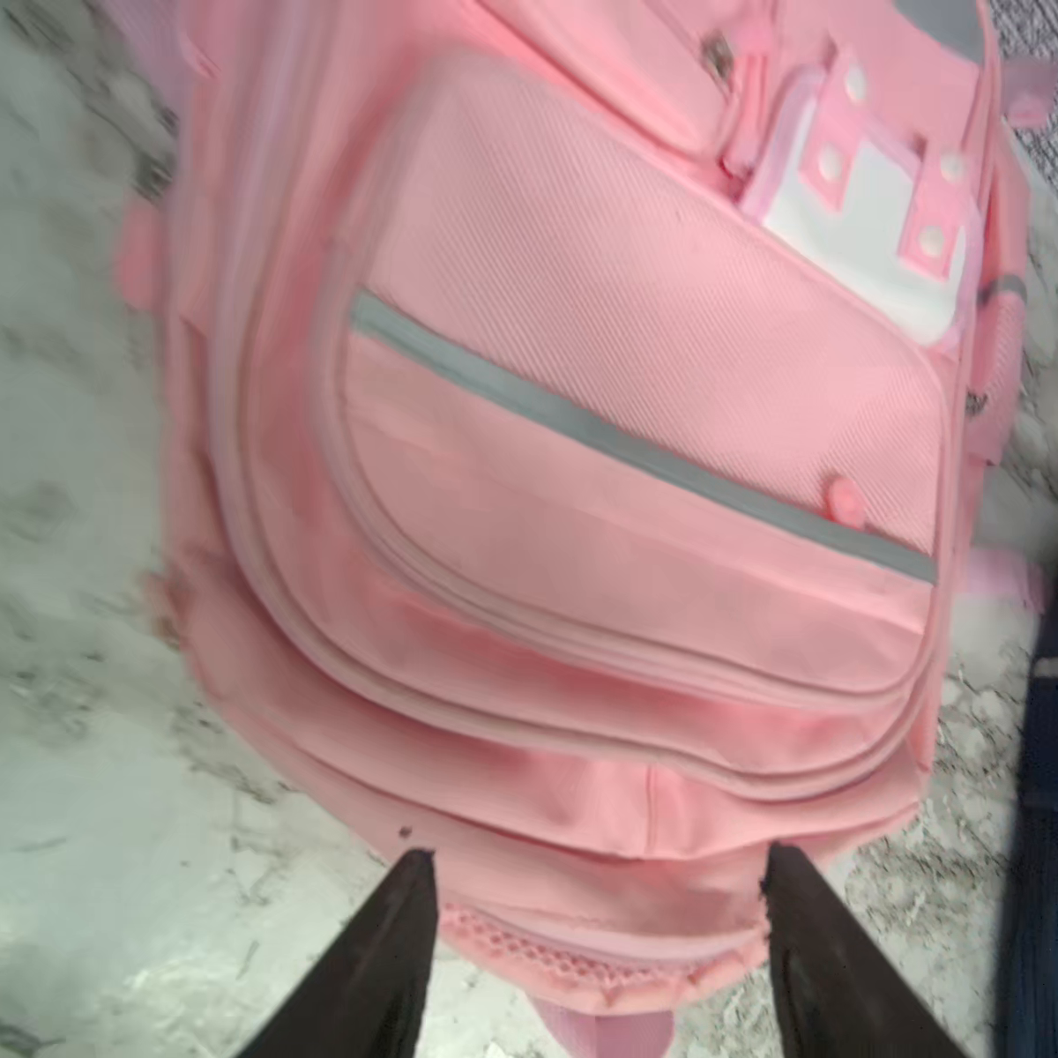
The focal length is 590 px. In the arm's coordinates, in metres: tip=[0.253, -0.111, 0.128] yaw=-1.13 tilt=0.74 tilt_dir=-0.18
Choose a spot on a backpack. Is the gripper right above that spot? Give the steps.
Backpack: pixel (583, 288)
Going straight down, the gripper lands at: (472, 775)
Gap right in the image ≈ 0.025 m
Gap up in the image ≈ 0.119 m
Image right, in the arm's axes = (cos(yaw), sin(yaw)) = (cos(-1.13), sin(-1.13)) = (0.427, -0.904)
Image up, in the arm's axes = (-sin(yaw), cos(yaw)) = (0.904, 0.427)
Move = gap right * image right + gap up * image up = 0.025 * (0.427, -0.904) + 0.119 * (0.904, 0.427) = (0.118, 0.028) m
Target = tip + move = (0.253, -0.111) + (0.118, 0.028) = (0.371, -0.083) m
Distance to move = sqrt(0.118^2 + 0.028^2) = 0.121 m
Lined up (within 0.02 m)? 0.121 >= 0.02, so no
